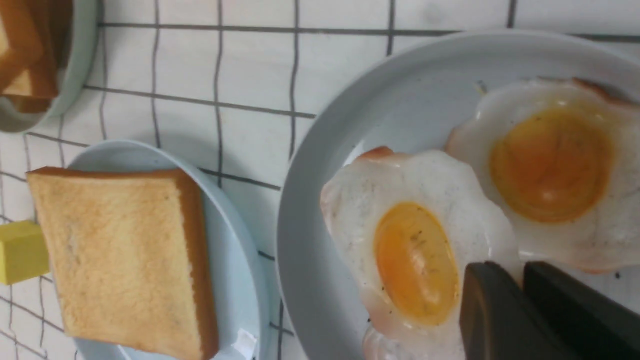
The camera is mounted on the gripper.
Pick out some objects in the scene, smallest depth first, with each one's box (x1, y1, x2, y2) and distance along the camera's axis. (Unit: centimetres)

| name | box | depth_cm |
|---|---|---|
| large gray plate | [278, 31, 640, 360] | 19.4 |
| toasted bread slice | [0, 0, 44, 90] | 25.1 |
| light blue plate | [69, 140, 270, 360] | 26.6 |
| toasted bread slice | [27, 168, 218, 360] | 27.6 |
| toasted bread slice | [4, 0, 58, 99] | 27.7 |
| light blue plate | [0, 0, 99, 133] | 27.7 |
| toasted bread slice | [7, 0, 73, 114] | 27.9 |
| yellow block | [0, 221, 49, 285] | 34.7 |

